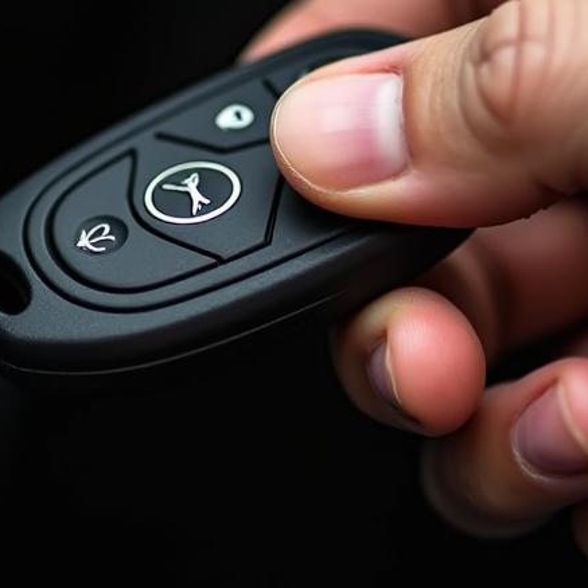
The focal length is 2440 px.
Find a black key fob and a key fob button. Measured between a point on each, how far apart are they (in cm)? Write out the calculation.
Black key fob: pixel (176, 233), depth ≈ 30.5 cm
Key fob button: pixel (115, 236), depth ≈ 30.7 cm
Difference across the image ≈ 0.8 cm
Depth difference = 30.7 − 30.5 = 0.2 cm
Straight-line distance = √(difference across the image² + depth difference²) = √(0.8² + 0.2²) = 0.8 cm
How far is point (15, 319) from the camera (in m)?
0.299
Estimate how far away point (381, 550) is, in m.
0.391
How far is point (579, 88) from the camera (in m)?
0.282
